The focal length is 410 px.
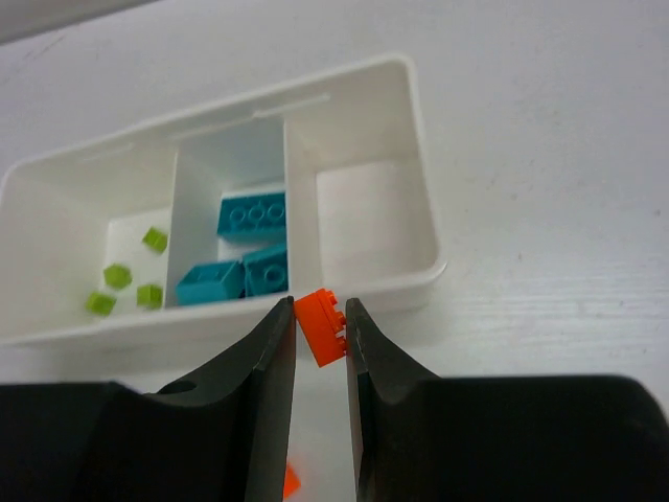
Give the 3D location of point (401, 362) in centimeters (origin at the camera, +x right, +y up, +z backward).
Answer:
(1.4, -2.3, -8.7)

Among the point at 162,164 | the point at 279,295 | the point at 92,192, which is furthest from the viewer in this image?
the point at 92,192

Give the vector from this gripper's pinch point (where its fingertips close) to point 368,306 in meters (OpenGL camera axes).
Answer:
(0.025, -0.013, -0.103)

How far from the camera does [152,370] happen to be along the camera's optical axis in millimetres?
325

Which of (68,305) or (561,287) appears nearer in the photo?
(561,287)

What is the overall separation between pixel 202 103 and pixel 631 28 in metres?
0.368

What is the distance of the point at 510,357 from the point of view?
0.838ft

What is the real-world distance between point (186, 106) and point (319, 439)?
33.6 cm

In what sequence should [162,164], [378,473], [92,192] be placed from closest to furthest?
[378,473] → [162,164] → [92,192]

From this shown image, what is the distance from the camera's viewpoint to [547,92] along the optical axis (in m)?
0.307

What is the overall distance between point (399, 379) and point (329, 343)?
0.219 ft

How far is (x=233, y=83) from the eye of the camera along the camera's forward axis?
405 millimetres

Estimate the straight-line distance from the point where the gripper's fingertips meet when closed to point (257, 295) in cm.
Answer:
11.6

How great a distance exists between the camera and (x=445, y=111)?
326 mm

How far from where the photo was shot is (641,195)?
0.265m

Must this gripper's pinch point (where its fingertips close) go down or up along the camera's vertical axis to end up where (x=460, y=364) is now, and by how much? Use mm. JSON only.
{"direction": "down", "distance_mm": 51}

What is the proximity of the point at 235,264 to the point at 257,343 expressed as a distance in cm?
16.7

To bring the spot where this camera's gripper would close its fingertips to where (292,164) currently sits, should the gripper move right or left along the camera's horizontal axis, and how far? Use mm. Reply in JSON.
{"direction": "left", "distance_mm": 24}

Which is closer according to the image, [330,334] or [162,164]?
[330,334]

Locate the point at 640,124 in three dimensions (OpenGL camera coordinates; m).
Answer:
(0.208, 0.088, -0.279)

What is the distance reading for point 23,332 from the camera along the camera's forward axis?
0.298 m

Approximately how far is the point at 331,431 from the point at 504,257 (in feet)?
0.533

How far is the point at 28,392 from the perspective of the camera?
0.033 meters

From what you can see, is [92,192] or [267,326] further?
[92,192]

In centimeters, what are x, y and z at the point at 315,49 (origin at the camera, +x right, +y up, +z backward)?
(-2.0, 19.3, -38.8)

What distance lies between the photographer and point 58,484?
0.030 meters

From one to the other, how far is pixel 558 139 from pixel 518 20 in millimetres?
118
